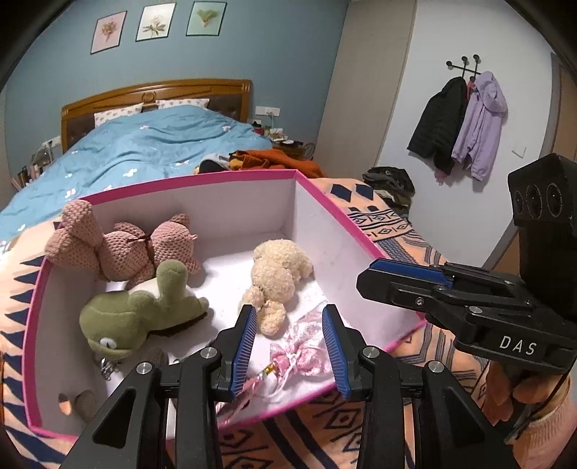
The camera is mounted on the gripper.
Prompt: Can you tell how far the spot at (418, 289) is from the camera?
Response: 4.5 inches

Prompt: The spot at (111, 316) to the spot at (379, 326), how far?
Response: 9.4 inches

Prompt: Any idea how far the spot at (206, 235) is from the spot at (426, 236)?
Response: 61.2 inches

Prompt: Could you estimate how far the spot at (426, 236) is from the camera?
Response: 54.5 inches

Prompt: what depth is the spot at (206, 235) at
Response: 11.2 inches

Prompt: Of the spot at (379, 326) and the spot at (130, 171), is the latter farther from the camera? True or false?
Response: True

